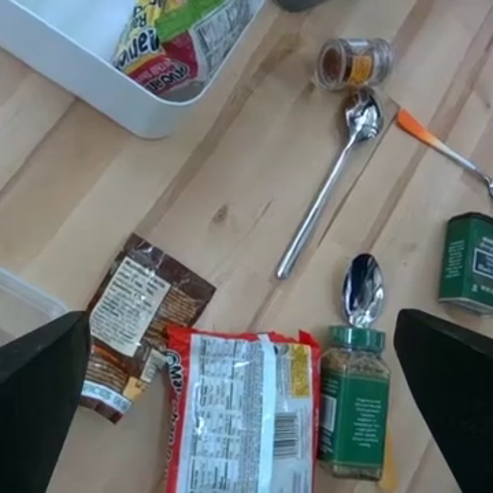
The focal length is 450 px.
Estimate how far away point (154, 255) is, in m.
0.33
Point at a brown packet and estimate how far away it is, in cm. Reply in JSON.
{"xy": [152, 295], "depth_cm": 32.5}
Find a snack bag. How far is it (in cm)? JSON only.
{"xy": [180, 34], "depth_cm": 25.5}
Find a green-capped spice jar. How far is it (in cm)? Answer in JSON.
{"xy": [354, 364], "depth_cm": 32.6}
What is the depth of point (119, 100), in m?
0.30
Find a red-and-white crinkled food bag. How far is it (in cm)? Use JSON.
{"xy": [244, 375], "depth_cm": 31.1}
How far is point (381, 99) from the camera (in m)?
0.42
